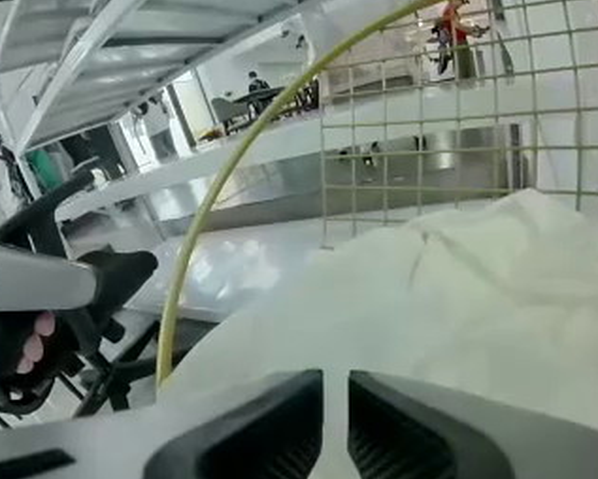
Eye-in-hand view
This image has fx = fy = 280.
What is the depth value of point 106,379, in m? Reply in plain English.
The distance from the camera to point 106,379 is 0.793 metres.
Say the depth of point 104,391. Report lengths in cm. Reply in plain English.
From where the picture was taken, point 104,391 is about 78.0 centimetres away.
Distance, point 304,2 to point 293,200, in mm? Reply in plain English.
The straight-line distance between point 304,2 and point 293,200 is 813 millimetres.
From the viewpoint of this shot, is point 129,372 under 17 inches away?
no
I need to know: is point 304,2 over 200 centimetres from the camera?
no
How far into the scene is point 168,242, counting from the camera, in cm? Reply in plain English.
The depth of point 168,242 is 179.1 centimetres.
